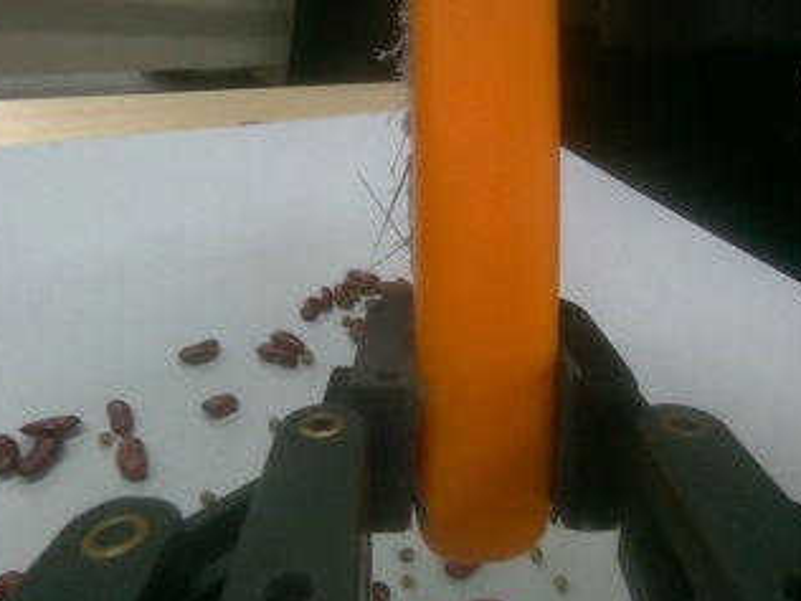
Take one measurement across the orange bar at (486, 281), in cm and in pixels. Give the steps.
Real span ≈ 2.2 cm
Opposite edges: (414, 281), (558, 281)
Apparent span = 558 - 414 = 144 px
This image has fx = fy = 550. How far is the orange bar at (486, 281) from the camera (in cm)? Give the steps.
Depth = focal length * real span / apparent span = 550 * 2.2 / 144 = 8.4 cm
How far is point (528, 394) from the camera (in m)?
0.083
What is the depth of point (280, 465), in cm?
6.4
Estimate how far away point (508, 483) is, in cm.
8.4
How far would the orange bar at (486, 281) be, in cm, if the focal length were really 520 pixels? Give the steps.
Depth = focal length * real span / apparent span = 520 * 2.2 / 144 = 7.9 cm
